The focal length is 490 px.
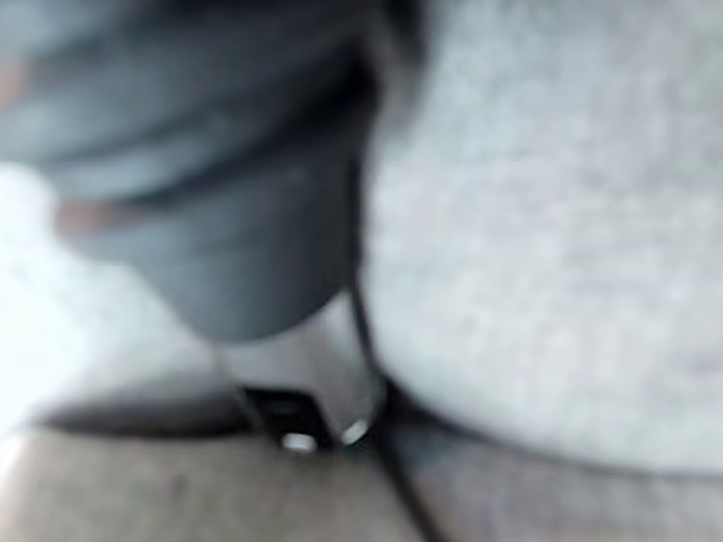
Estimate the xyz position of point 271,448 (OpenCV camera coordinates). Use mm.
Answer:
(-15, 30, 83)

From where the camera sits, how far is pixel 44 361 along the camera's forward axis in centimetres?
7.1

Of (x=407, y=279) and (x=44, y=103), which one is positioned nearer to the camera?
(x=44, y=103)

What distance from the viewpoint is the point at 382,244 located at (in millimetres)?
66

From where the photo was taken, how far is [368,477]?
8.1 cm

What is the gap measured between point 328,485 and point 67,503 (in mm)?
37

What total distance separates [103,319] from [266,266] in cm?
2.7

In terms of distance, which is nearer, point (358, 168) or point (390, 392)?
point (358, 168)

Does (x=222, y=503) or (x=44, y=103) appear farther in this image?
(x=222, y=503)

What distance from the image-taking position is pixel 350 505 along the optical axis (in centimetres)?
7.6

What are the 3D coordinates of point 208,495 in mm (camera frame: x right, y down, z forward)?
(-23, 33, 73)

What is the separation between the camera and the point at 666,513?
0.073 meters

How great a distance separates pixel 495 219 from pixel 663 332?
26 mm

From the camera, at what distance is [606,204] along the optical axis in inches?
2.34

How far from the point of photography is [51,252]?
63 millimetres

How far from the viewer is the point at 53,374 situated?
0.072 m

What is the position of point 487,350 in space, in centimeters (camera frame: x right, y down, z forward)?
(1.8, 1.1, 7.0)

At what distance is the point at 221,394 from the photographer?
7.9cm

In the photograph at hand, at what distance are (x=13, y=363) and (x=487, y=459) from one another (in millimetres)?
74

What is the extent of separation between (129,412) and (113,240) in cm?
3.6

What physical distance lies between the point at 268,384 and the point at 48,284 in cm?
3.4
